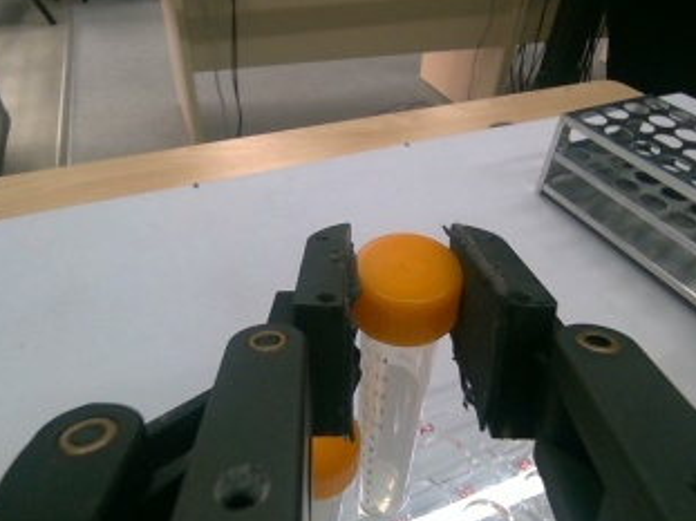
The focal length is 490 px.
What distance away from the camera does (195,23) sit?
140.4cm

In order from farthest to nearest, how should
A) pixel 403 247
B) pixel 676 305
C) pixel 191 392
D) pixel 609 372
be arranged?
pixel 676 305
pixel 191 392
pixel 403 247
pixel 609 372

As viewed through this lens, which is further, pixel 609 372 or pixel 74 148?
pixel 74 148

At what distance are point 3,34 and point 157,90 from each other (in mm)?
1258

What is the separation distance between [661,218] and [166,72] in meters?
2.531

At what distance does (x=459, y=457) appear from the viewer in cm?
21.4

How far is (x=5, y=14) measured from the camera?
9.835ft

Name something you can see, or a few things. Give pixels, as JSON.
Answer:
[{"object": "tube", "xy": [394, 383]}]

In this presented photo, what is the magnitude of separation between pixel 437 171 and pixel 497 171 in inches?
2.21

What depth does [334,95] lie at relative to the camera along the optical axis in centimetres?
218.7

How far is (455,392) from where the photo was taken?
0.250 meters

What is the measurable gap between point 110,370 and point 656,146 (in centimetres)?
37.6

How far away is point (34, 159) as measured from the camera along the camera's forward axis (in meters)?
1.745

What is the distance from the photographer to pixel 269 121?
1973 millimetres

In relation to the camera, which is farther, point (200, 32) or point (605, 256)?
point (200, 32)

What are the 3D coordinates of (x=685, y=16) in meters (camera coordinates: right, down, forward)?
(0.830, -0.599, 1.176)

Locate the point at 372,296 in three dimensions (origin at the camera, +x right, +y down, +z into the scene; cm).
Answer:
(0.5, 0.7, 9.6)

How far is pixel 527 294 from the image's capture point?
7.9cm
